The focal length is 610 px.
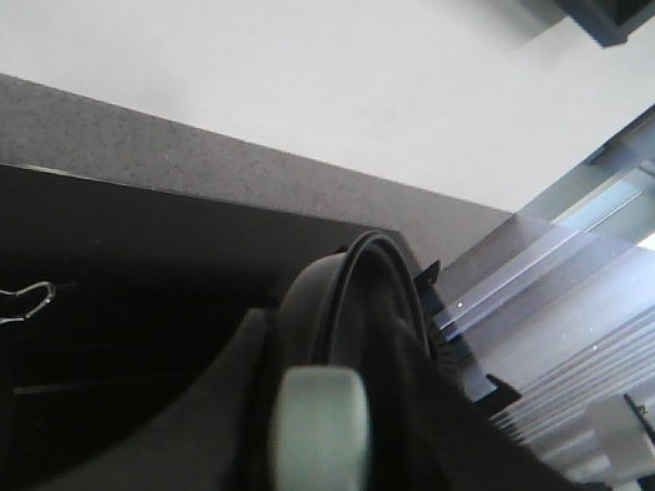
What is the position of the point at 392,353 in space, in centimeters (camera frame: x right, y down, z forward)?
(1.1, 1.8, 10.4)

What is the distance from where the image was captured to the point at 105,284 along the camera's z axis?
0.42 metres

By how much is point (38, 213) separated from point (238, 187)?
22.1cm

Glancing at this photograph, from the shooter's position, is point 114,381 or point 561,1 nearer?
point 114,381

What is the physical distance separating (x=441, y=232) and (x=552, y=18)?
0.32 m

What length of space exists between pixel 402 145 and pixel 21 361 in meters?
0.56

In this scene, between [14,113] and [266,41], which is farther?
[266,41]

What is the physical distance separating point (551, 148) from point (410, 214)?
0.31 metres

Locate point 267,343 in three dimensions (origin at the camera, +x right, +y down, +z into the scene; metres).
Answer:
(-0.011, 0.018, 0.111)

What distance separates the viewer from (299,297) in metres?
0.15

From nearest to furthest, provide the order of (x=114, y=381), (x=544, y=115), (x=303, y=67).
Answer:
1. (x=114, y=381)
2. (x=303, y=67)
3. (x=544, y=115)

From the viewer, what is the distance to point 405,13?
0.60m

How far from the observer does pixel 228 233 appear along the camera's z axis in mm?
556

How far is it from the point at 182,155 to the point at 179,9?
5.46 inches

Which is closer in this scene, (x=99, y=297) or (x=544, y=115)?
(x=99, y=297)

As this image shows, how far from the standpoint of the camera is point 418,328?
222 millimetres

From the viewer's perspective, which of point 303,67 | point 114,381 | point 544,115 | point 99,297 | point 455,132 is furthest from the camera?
point 544,115

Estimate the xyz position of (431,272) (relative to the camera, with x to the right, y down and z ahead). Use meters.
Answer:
(0.107, 0.028, 0.634)

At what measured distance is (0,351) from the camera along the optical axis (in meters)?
0.34

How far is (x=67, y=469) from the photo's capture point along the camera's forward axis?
1.089ft

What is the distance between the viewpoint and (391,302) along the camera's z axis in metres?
0.21

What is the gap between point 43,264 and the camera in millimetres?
399

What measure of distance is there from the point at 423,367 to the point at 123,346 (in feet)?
1.10
